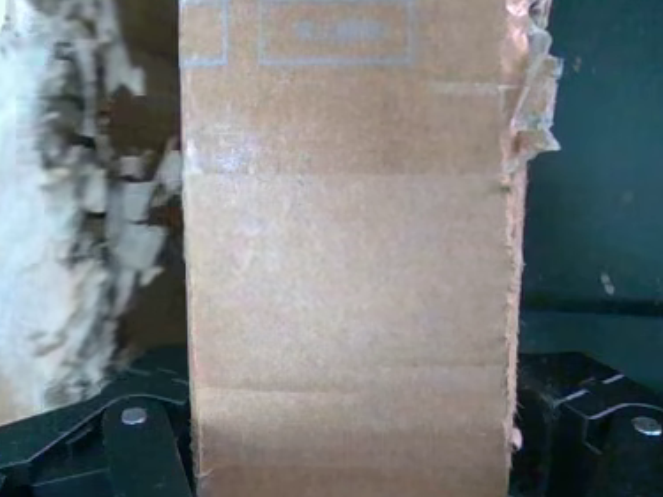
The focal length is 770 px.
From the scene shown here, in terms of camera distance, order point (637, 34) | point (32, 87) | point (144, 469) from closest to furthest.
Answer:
point (144, 469) → point (32, 87) → point (637, 34)

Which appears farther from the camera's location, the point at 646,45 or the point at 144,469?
the point at 646,45

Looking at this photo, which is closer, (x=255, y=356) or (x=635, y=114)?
(x=255, y=356)

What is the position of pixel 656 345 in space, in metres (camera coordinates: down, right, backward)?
(0.044, 0.143, -0.346)

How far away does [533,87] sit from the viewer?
0.374 feet

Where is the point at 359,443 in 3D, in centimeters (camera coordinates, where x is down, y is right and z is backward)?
(3.0, 0.4, -11.9)

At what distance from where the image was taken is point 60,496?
11.0cm

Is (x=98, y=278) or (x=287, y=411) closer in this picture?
(x=287, y=411)

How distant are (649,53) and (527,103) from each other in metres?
0.262

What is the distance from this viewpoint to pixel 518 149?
0.115 m

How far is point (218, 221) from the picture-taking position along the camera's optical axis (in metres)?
0.115

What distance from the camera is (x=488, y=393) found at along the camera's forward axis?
11.8cm

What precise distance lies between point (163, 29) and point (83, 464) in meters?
0.101

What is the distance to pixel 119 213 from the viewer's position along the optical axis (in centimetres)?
16.7

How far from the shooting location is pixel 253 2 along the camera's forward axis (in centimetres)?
11.2

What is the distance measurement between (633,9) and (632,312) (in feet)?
0.434

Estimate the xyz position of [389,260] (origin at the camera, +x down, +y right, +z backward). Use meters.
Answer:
(0.002, 0.008, -0.116)

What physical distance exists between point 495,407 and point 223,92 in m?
0.063

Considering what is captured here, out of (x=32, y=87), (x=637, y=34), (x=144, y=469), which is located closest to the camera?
(x=144, y=469)

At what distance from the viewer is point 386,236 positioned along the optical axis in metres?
0.116

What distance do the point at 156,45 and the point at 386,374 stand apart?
3.76 inches

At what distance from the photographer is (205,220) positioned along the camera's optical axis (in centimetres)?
11.5
